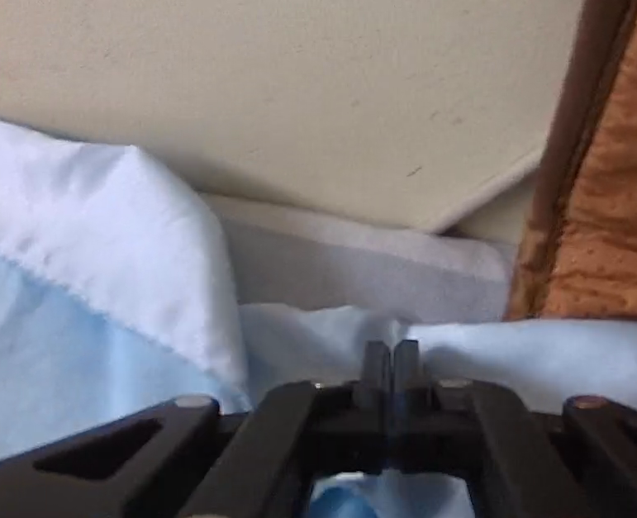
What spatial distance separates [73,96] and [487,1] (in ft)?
0.489

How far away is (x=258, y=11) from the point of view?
0.152 meters

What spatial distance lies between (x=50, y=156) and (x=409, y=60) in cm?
13.8

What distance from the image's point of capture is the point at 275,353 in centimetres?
16.1

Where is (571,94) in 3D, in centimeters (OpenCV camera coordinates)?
(5.7, -3.7, 12.7)

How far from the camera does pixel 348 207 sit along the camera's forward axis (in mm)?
201

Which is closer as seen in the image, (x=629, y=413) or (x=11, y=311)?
(x=629, y=413)

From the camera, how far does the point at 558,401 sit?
13.3 cm

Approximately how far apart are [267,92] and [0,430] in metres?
0.128

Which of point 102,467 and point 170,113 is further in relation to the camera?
point 170,113

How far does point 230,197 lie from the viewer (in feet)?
0.711

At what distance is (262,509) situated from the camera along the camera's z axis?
64 mm

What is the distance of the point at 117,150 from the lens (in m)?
0.203

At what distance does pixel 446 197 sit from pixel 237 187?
0.242ft

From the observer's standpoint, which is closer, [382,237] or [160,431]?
[160,431]

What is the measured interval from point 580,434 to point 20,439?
148 mm

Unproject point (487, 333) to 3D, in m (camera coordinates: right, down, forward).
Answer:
(0.042, 0.019, 0.149)

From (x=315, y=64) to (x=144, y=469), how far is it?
0.396 ft

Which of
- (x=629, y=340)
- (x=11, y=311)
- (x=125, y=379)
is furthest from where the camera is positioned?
(x=11, y=311)

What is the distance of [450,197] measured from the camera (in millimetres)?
183

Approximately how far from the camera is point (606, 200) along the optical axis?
0.141 metres

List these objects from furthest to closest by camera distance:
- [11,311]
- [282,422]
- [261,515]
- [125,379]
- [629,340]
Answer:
[11,311]
[125,379]
[629,340]
[282,422]
[261,515]

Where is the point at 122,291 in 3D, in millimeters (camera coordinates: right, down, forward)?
(-57, 10, 174)
